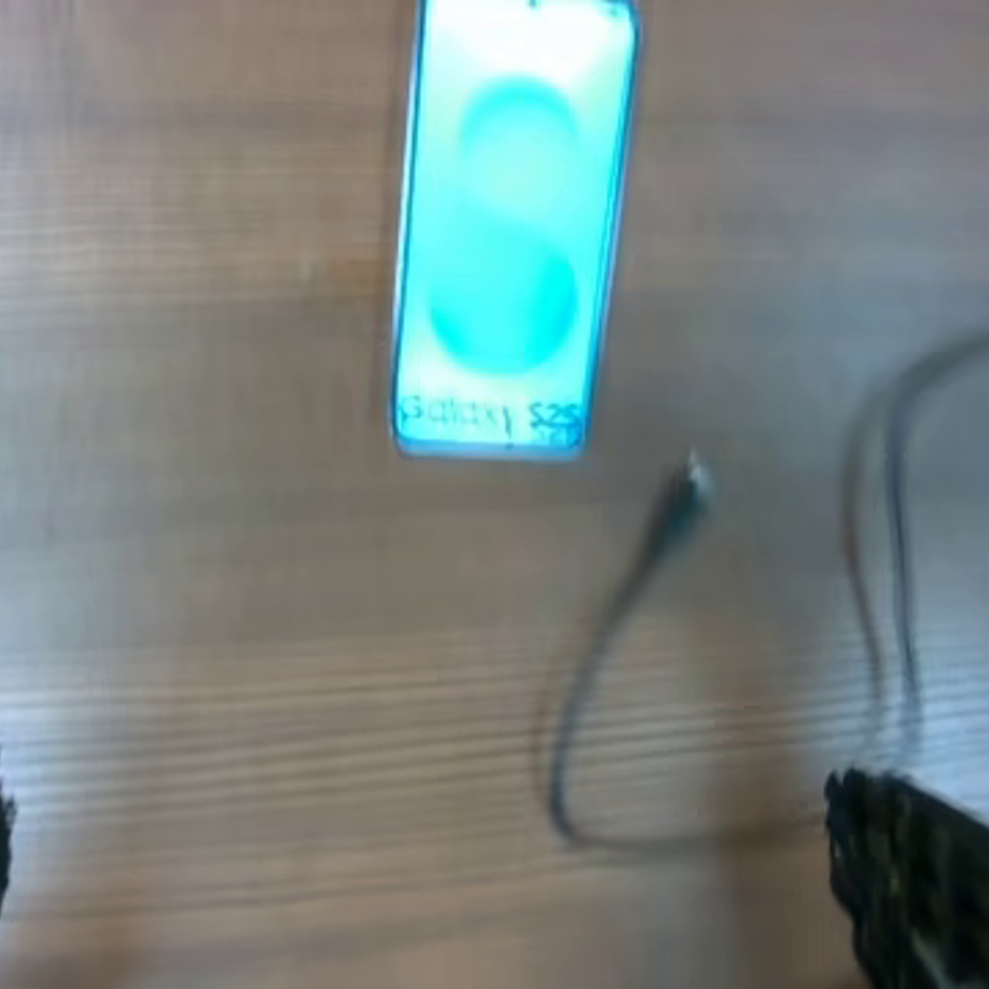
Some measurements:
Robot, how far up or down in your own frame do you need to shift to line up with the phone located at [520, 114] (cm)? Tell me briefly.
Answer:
5.7 cm up in the wrist view.
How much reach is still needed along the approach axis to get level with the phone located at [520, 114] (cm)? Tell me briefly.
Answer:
Around 24.2 cm to go.
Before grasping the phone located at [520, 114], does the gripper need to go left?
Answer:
nope
